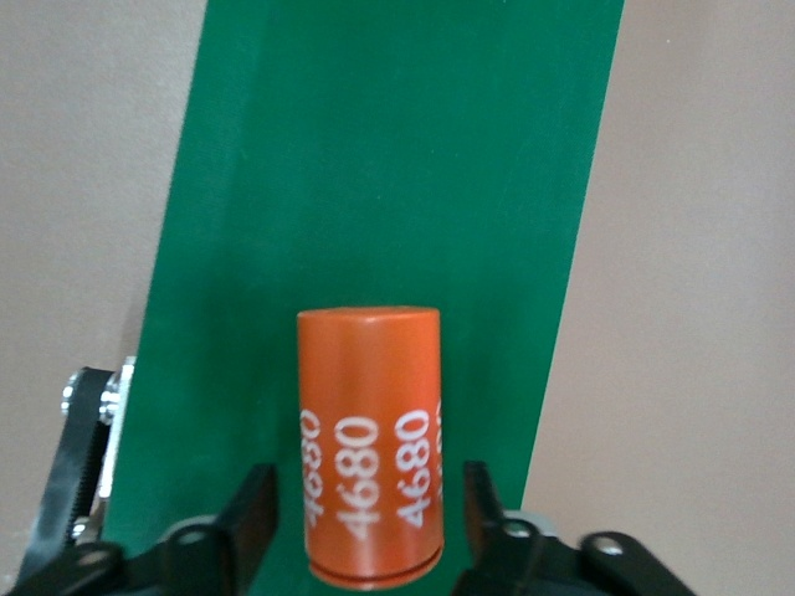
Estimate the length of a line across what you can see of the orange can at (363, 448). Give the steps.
Physical span ≈ 3.9 cm
Opposite edges: (302, 450), (440, 447)
Apparent span = √((440 - 302)² + (450 - 447)²) = 138 px
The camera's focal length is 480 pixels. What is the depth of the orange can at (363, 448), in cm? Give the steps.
Distance = focal length · physical span / apparent span = 480 · 3.9 / 138 = 13.6 cm
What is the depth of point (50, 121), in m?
0.205
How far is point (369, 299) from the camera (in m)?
0.173
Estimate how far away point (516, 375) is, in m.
0.188
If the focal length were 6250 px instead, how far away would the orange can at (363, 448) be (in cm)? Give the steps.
Distance = focal length · physical span / apparent span = 6250 · 3.9 / 138 = 176.6 cm
